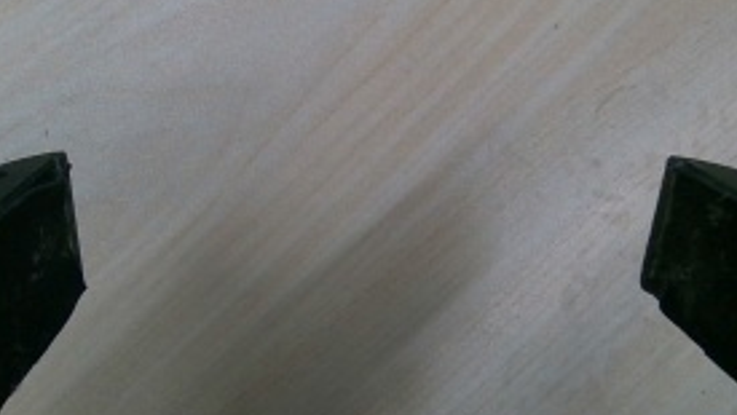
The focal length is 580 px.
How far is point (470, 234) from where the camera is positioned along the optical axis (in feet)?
0.45

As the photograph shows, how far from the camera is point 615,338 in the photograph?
142mm

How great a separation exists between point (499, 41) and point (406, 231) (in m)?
0.05

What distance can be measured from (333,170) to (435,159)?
2.4 centimetres

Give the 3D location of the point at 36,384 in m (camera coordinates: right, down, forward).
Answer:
(-0.072, 0.038, 0.122)

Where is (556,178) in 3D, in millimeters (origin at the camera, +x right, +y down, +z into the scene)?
(44, -7, 141)

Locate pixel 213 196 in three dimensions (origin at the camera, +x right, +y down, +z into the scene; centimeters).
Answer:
(-3.5, -0.2, 12.8)

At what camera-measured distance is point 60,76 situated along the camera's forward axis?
12.4 cm

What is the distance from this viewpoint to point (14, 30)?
0.12 m

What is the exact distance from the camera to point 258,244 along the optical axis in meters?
0.13

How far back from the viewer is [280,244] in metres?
0.13

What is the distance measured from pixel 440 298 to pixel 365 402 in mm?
29

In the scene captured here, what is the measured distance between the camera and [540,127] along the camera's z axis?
5.53 inches

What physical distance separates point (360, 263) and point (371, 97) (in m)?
0.04

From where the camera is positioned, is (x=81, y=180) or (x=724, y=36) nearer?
(x=81, y=180)

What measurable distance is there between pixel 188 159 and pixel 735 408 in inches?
5.52

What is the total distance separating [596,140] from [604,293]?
0.118 feet

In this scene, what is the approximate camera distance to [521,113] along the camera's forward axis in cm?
14.0

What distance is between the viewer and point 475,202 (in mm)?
138
